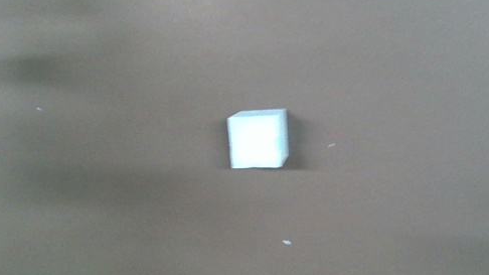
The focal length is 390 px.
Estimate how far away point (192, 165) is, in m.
0.541
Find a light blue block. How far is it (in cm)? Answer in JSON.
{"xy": [259, 136], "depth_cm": 44.8}
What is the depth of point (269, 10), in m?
0.470
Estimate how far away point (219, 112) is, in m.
0.514
